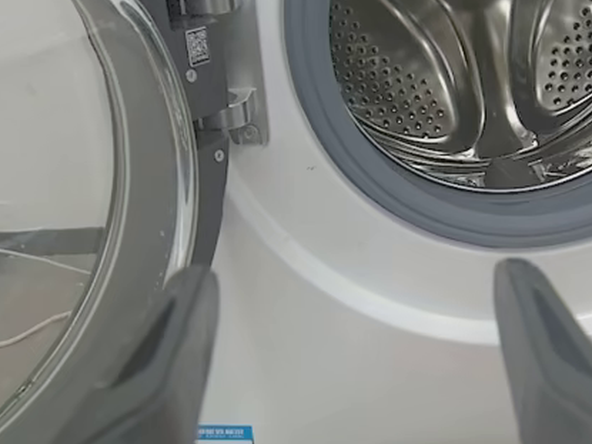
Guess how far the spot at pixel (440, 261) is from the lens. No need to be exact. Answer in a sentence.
Looking through the camera, the spot at pixel (440, 261) is about 0.55 m away.
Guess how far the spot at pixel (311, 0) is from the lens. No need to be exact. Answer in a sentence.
Looking through the camera, the spot at pixel (311, 0) is about 0.48 m away.
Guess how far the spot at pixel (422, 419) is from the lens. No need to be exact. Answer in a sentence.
Looking through the camera, the spot at pixel (422, 419) is about 0.61 m away.
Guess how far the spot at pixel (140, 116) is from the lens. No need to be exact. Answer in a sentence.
Looking through the camera, the spot at pixel (140, 116) is about 0.35 m away.
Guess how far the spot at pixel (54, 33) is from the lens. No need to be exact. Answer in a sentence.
Looking through the camera, the spot at pixel (54, 33) is about 0.33 m away.
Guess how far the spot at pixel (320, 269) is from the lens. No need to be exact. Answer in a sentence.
Looking through the camera, the spot at pixel (320, 269) is about 0.56 m away.
